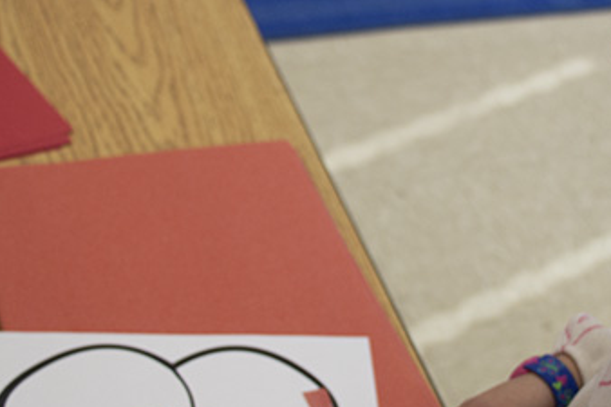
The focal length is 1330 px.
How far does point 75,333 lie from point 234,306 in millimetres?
95

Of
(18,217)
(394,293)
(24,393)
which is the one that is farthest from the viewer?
(394,293)

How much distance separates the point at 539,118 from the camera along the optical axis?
2221 millimetres

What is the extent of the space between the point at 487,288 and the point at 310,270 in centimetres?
108

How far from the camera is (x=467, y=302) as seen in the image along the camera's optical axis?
187 centimetres

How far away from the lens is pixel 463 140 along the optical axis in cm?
216

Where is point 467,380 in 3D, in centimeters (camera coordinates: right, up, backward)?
(21, -23, -174)

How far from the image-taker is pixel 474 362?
1773mm

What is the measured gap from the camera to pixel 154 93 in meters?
1.00

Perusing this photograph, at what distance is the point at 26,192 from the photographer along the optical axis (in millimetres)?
891

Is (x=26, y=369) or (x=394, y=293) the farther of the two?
(x=394, y=293)

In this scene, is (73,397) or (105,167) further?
(105,167)

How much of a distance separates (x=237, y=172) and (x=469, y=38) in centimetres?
155

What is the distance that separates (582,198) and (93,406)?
144 centimetres

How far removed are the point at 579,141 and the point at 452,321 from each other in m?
0.49

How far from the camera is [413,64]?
233cm

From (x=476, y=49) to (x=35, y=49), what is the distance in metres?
1.44

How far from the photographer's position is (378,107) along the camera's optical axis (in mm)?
2212

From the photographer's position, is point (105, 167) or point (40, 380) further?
point (105, 167)

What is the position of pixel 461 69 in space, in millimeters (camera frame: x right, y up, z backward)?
(274, 235, -2323)

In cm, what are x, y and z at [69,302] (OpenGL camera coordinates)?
(-14, -6, -81)

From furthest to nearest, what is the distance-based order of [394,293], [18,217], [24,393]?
[394,293] > [18,217] > [24,393]

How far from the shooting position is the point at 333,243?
2.85 ft
